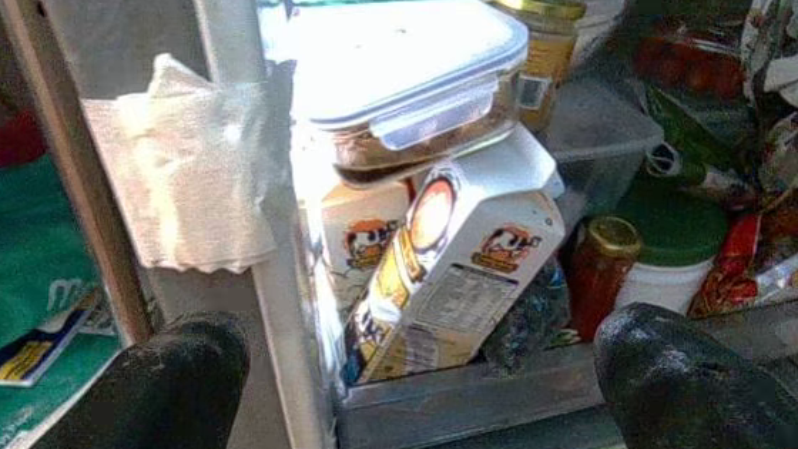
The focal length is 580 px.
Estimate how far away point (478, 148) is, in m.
0.351
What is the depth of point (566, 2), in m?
0.371
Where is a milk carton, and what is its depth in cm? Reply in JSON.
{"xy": [483, 225], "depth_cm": 33.4}
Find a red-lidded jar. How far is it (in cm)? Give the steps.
Pixel: (607, 253)
Endpoints: (571, 324), (622, 219)
Apparent size = sqrt((622 - 571)^2 + (324 - 219)^2) = 117 px
Actual size: about 8.5 cm
Distance = focal length * actual size / apparent size = 580 * 8.5 / 117 = 42.1 cm
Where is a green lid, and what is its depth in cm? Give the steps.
Pixel: (683, 228)
Endpoints: (617, 208), (718, 250)
Apparent size = sqrt((718 - 617)^2 + (250 - 208)^2) = 109 px
Actual size: about 7.8 cm
Distance = focal length * actual size / apparent size = 580 * 7.8 / 109 = 41.5 cm
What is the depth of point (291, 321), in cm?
15.7
